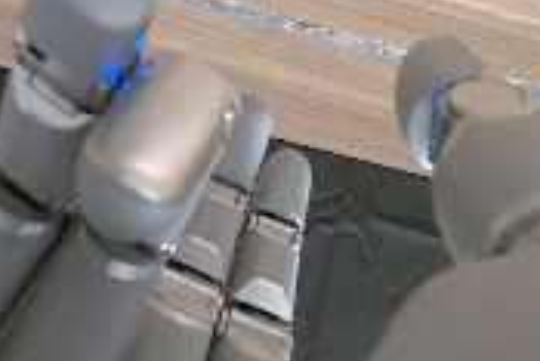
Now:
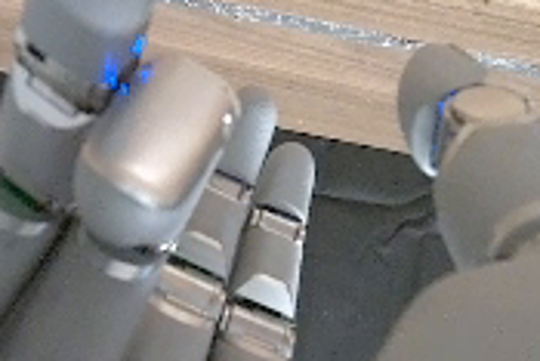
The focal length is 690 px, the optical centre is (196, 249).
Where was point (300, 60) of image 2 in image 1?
[206, 41]
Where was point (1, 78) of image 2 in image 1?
out of view
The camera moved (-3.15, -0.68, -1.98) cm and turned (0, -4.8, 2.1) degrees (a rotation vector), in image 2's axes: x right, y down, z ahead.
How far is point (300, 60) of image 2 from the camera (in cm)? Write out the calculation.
In image 1: (206, 41)
Lens distortion: small, but non-square pixels can throw off triangulation
Depth by eye ≈ 45.9 cm
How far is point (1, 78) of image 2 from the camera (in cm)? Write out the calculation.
In image 1: out of view, so can't triangulate
Depth by eye ≈ 62.5 cm
